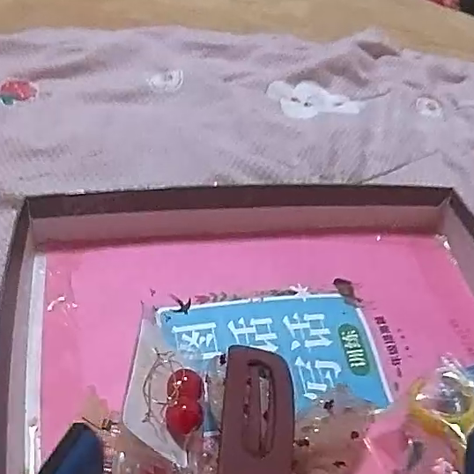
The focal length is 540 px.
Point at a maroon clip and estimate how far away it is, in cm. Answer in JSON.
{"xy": [251, 438], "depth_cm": 23.4}
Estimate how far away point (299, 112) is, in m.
0.484
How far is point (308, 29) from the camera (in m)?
0.698
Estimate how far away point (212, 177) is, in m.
0.391
